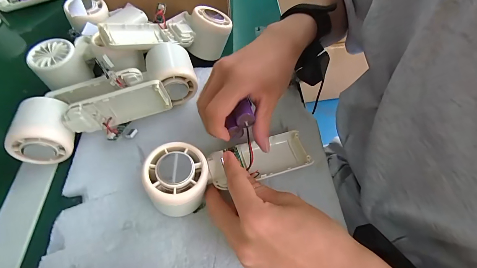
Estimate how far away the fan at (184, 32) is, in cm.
32.7
